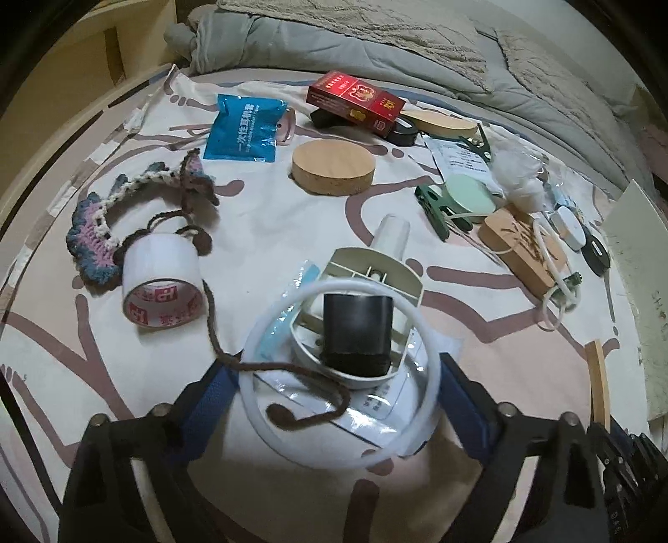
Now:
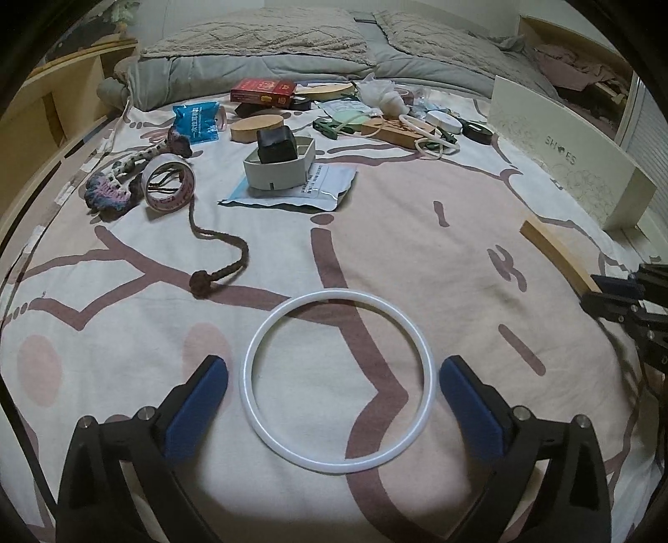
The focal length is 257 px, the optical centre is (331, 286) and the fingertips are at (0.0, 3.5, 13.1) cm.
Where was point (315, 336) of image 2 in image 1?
out of view
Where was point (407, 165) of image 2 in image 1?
[524, 345]
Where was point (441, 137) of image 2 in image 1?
[568, 282]
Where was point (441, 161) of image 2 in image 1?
[559, 332]
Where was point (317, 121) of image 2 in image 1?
[423, 185]
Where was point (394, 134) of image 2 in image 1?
[524, 265]
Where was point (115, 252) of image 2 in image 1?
[93, 374]
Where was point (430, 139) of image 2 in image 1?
[559, 287]
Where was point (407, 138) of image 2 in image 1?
[538, 282]
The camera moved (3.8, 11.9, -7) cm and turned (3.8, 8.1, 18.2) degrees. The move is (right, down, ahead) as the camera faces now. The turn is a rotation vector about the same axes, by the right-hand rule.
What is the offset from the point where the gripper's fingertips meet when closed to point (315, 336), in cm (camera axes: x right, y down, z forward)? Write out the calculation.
Same point in image 1: out of view, so can't triangulate
Depth by eye ≈ 11.2 cm
Right of the camera = (x - centre x) · depth / focal length = (315 - 331) · 11.2 / 257 = -0.7 cm
Down from the camera = (y - centre y) · depth / focal length = (336 - 286) · 11.2 / 257 = 2.2 cm
From the fingertips = (right, down, depth) - fingertips = (-0.7, 2.2, 11.2) - (0.0, 3.5, 13.1) = (-0.7, -1.3, -1.9) cm
Between the fingers? maybe
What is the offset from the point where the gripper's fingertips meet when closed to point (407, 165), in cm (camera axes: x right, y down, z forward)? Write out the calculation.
Same point in image 1: (524, 345)
Lens distortion: too large to triangulate
Depth by eye ≈ 21.0 cm
Right of the camera ≈ 7.0 cm
Down from the camera ≈ -11.1 cm
From the fingertips = (right, down, depth) - fingertips = (7.0, -11.1, 21.0) - (0.0, 3.5, 13.1) = (7.0, -14.6, 7.9) cm
Between the fingers? no
